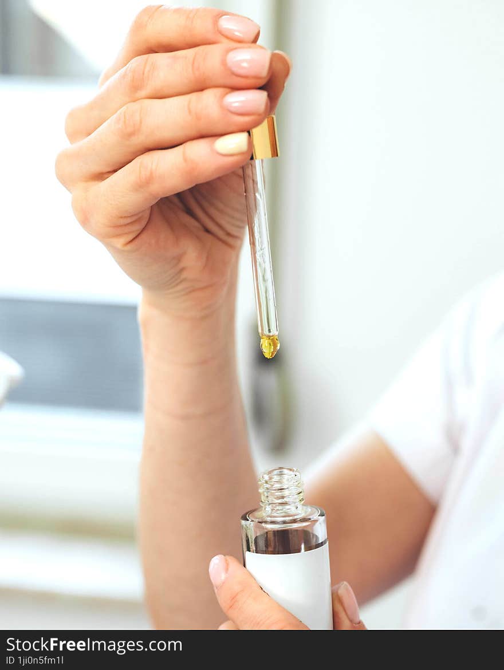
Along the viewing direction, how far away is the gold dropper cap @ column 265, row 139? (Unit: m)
0.385
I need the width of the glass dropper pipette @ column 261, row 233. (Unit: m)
0.007
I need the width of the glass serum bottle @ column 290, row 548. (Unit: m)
0.028
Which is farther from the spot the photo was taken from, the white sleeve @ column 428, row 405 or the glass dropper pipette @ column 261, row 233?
white sleeve
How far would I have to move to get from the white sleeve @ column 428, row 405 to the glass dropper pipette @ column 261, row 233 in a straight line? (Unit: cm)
26.7
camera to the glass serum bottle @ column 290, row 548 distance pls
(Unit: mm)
372
